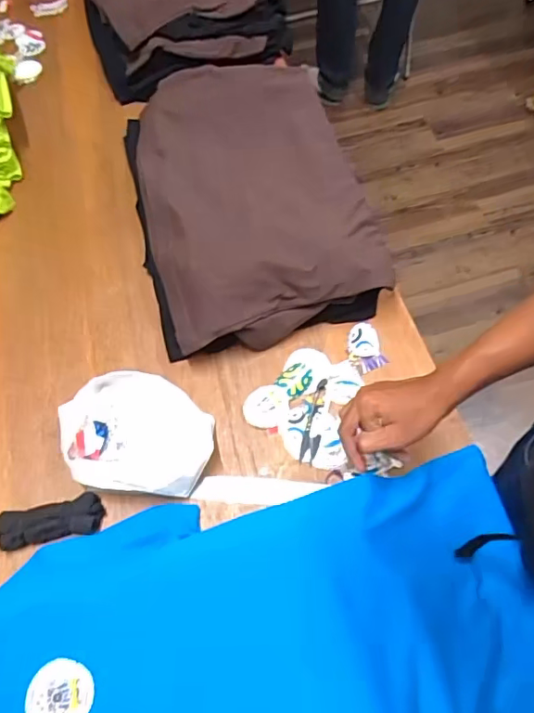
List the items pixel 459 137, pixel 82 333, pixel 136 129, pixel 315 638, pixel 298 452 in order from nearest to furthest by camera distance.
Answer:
pixel 315 638 → pixel 298 452 → pixel 82 333 → pixel 136 129 → pixel 459 137

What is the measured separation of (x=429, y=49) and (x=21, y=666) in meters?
2.579

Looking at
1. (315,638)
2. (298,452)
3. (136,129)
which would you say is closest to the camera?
(315,638)

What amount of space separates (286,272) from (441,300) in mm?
1132

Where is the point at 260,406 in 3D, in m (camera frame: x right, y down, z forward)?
(-0.010, 0.069, 0.721)

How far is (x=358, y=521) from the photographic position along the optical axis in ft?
1.968

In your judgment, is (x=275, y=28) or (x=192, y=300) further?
(x=275, y=28)

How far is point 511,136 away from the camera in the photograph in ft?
6.648

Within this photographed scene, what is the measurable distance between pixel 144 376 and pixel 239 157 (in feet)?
1.331

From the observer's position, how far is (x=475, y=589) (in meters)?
0.602

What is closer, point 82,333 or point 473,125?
point 82,333

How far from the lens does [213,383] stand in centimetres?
75.0

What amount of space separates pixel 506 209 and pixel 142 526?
5.796 ft

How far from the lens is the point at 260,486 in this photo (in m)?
0.678

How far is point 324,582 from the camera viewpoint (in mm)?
589

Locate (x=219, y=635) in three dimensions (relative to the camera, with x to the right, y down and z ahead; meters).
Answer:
(-0.052, 0.306, 0.568)

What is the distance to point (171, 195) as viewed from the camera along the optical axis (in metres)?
0.806

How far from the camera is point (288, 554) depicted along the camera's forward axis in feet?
1.948

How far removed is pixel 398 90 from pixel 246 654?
2.232m

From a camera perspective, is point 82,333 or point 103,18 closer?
point 82,333

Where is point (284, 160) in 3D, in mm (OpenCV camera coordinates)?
(29, -332, 875)

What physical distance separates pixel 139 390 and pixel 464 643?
0.495m

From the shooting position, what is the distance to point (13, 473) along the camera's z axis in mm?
706
